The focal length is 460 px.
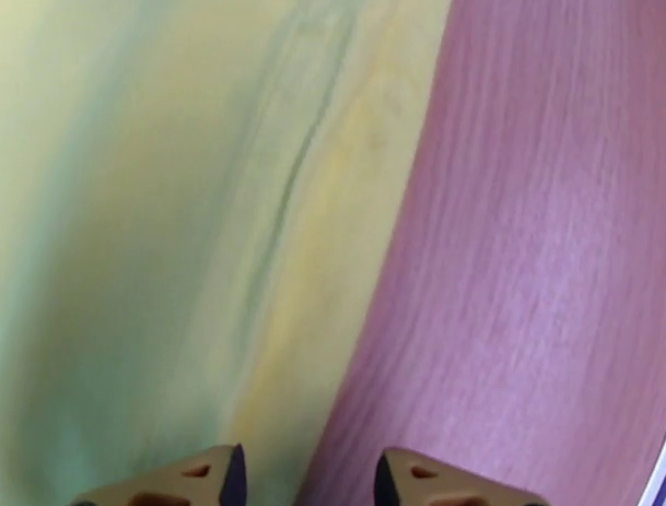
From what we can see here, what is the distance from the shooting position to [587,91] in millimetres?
138

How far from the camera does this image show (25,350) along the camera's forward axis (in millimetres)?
136

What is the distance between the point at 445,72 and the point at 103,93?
0.124 metres

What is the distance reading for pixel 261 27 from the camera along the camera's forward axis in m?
0.147

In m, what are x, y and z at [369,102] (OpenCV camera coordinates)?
(0.012, -0.048, 0.141)

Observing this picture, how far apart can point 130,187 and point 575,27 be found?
0.573 ft

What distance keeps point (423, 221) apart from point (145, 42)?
12.2 centimetres

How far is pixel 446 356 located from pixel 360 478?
0.146 ft

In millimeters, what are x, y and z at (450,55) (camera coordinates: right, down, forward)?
(40, -67, 143)

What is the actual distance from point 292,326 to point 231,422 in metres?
0.035

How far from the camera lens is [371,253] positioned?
0.135 m

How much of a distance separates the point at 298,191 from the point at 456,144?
52 mm

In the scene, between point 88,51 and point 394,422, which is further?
point 88,51

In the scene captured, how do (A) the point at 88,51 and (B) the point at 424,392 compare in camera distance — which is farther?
(A) the point at 88,51

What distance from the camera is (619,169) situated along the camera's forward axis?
0.133m

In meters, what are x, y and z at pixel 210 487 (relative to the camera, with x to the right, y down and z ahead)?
(-0.021, 0.041, 0.071)

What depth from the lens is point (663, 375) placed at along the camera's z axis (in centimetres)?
12.1

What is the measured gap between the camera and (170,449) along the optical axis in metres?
0.128

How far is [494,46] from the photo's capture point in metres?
0.142

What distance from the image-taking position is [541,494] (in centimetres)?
12.0
